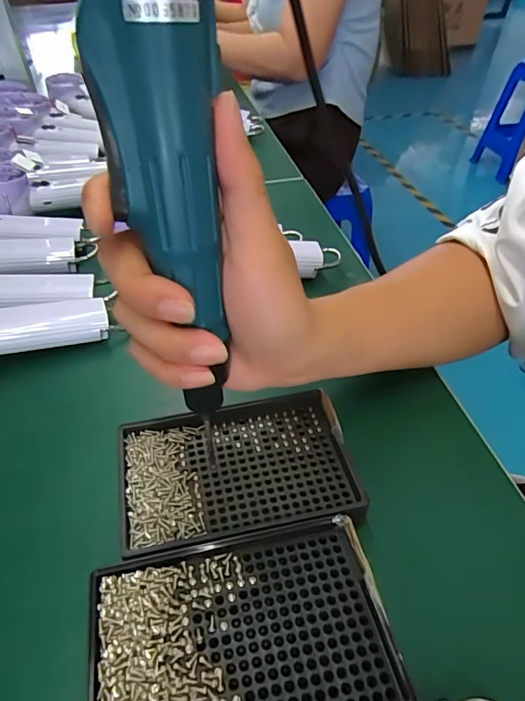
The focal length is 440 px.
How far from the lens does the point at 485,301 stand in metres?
0.317

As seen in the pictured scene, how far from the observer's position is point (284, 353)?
219 millimetres

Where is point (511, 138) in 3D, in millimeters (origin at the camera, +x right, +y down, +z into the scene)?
(1177, -990, 2243)

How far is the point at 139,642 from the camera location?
7.47 inches

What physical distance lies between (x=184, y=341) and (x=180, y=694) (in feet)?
0.506

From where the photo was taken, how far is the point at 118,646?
7.39 inches

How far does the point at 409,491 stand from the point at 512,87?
2.598 m

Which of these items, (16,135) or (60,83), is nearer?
(16,135)

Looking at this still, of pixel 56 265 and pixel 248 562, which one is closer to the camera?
pixel 248 562

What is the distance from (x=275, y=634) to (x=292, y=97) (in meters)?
1.050

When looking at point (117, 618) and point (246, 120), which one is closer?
point (117, 618)

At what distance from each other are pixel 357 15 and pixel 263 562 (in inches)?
41.32

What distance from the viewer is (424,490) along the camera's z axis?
0.974 ft

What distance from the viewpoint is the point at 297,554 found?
22.7 cm

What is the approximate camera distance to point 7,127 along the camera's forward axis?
0.631 meters

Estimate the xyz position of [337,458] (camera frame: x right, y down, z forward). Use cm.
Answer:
(4.7, 6.9, 27.3)

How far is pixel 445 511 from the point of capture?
0.939 ft

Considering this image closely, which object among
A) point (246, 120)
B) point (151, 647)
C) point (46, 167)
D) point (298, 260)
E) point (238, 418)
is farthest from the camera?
point (246, 120)

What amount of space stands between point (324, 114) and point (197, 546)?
1039mm

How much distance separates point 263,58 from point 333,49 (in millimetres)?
139

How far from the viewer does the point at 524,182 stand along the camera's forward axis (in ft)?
0.958

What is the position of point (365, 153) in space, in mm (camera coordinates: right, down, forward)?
(530, -1008, 2415)

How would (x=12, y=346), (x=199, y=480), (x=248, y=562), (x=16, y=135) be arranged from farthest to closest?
(x=16, y=135)
(x=12, y=346)
(x=199, y=480)
(x=248, y=562)
